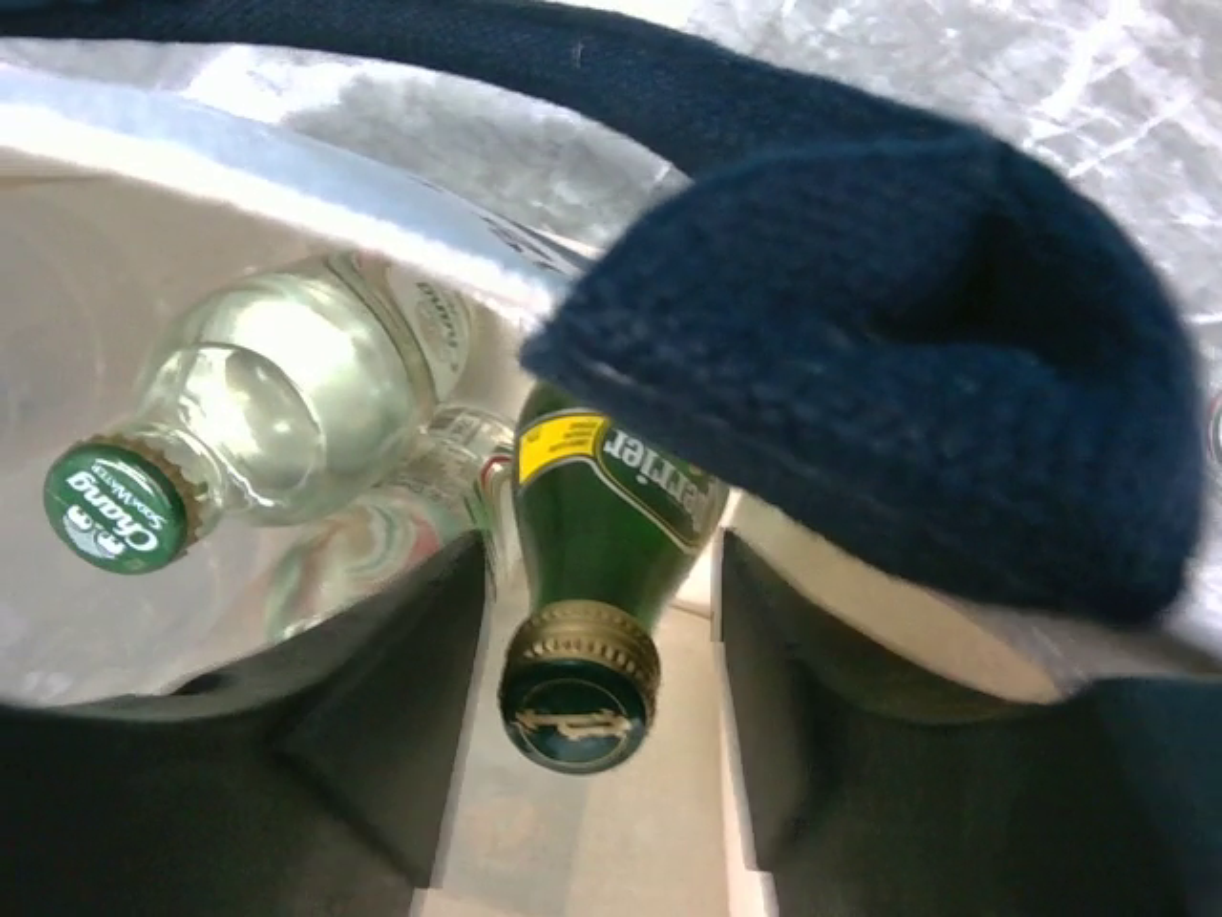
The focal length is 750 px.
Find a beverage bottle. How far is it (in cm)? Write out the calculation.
Pixel: (291, 386)
Opposite edges: (161, 334), (354, 496)
Size in pixels = √((354 − 161)² + (496 − 334)²) = 252 px
Real size ≈ 6.0 cm
Distance = focal length × real size ÷ size in pixels = 750 × 6.0 ÷ 252 = 17.9 cm
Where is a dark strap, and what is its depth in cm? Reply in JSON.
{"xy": [739, 316], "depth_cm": 9.3}
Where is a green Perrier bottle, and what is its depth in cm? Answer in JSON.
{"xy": [617, 516], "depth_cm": 16.1}
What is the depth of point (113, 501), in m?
0.138
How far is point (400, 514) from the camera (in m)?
0.212
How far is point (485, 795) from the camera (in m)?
0.231
